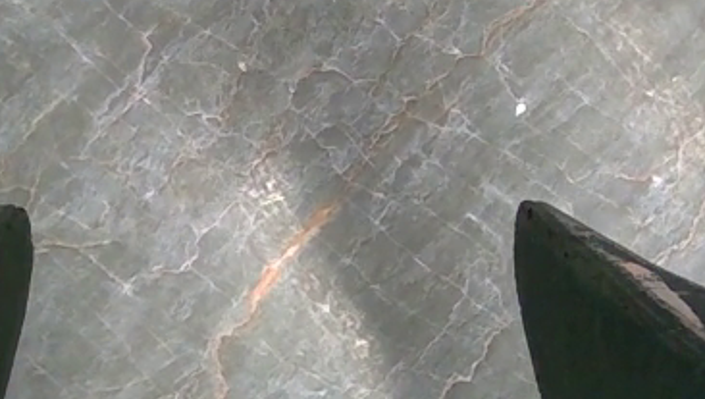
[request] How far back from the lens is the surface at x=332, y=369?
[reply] 33.9 centimetres
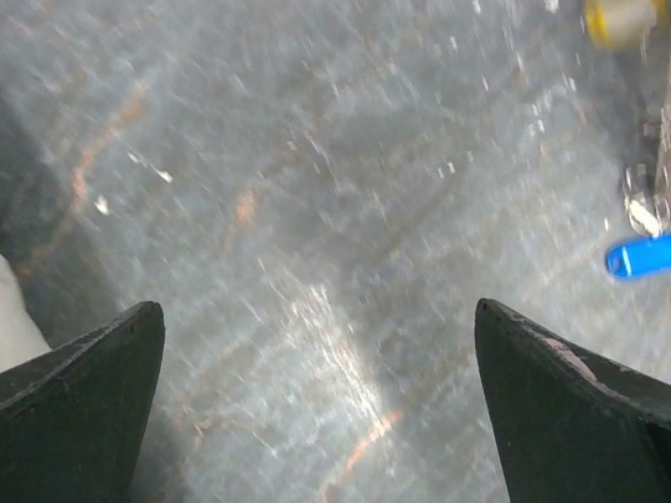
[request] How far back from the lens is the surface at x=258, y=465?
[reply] 36.3 centimetres
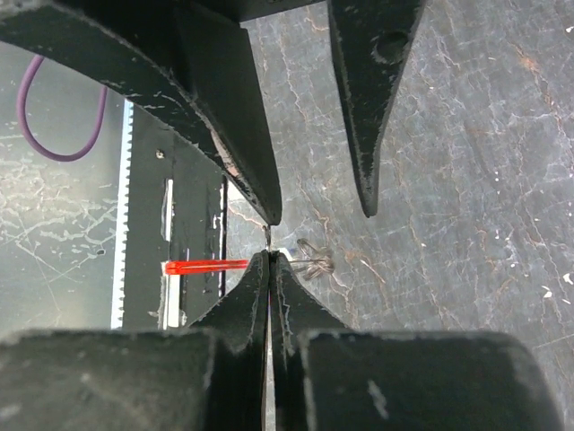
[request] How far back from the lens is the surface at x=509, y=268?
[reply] 39.8 centimetres
